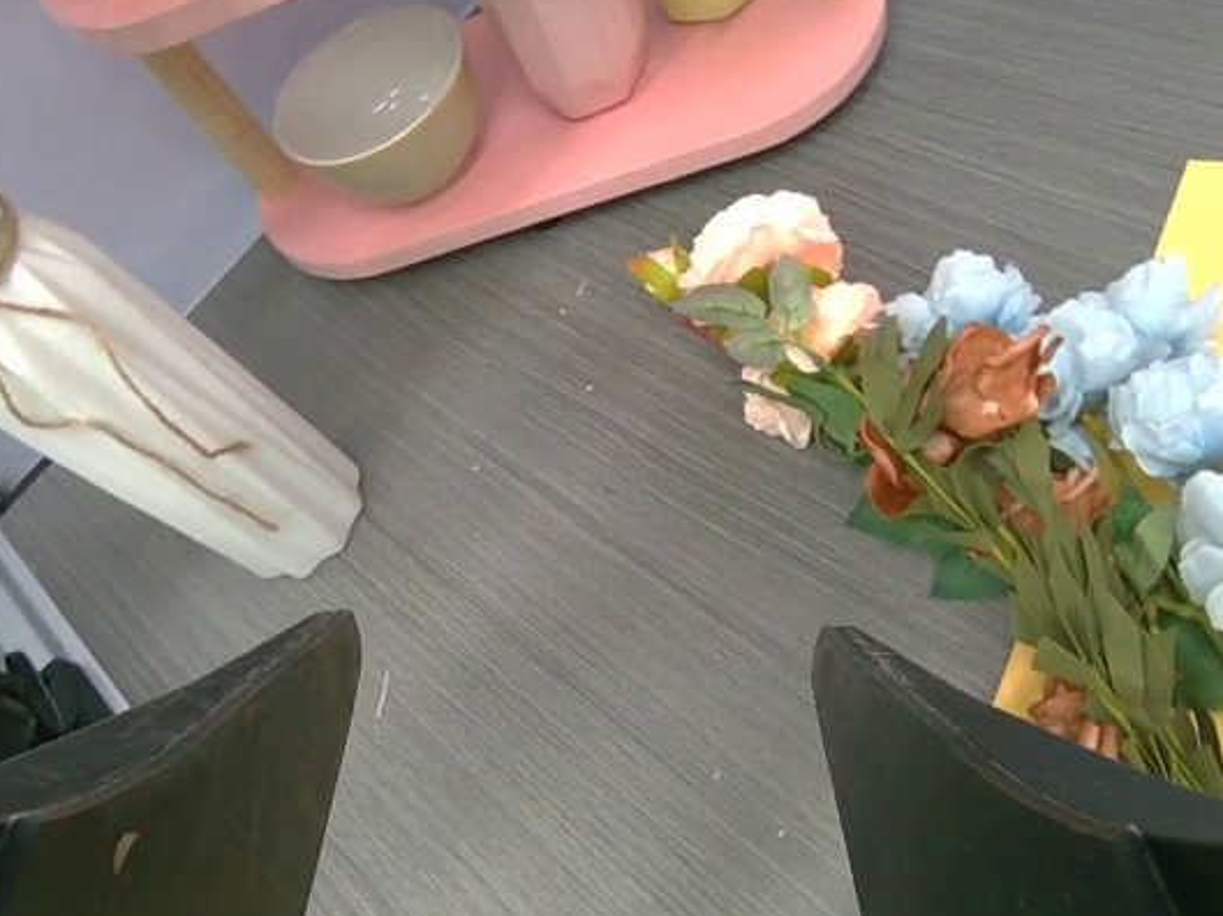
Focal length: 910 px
In reality, the orange rose at [992, 378] is 38 millimetres wide.
The distance between the lens and the pale-blue bloom at [1187, 415] is 301 millimetres.
Depth comparison of the vase at [5, 308] and the bowl: the farther is the bowl.
